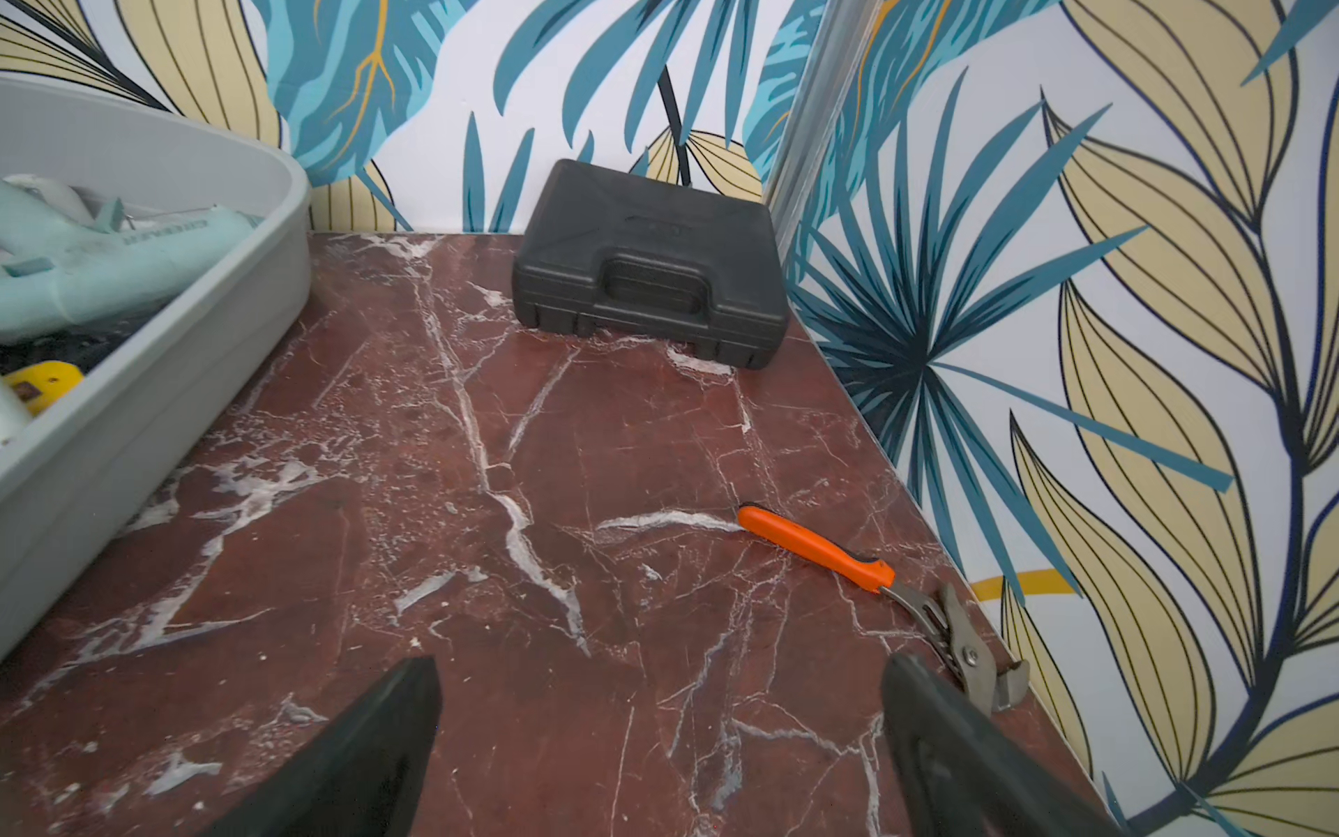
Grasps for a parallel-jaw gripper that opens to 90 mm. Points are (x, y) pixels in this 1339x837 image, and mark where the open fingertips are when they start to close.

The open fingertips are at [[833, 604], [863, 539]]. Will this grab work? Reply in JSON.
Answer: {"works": true}

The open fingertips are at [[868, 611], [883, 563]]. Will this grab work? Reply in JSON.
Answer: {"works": true}

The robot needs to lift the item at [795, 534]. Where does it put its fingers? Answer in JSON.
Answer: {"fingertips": [[849, 619], [881, 546]]}

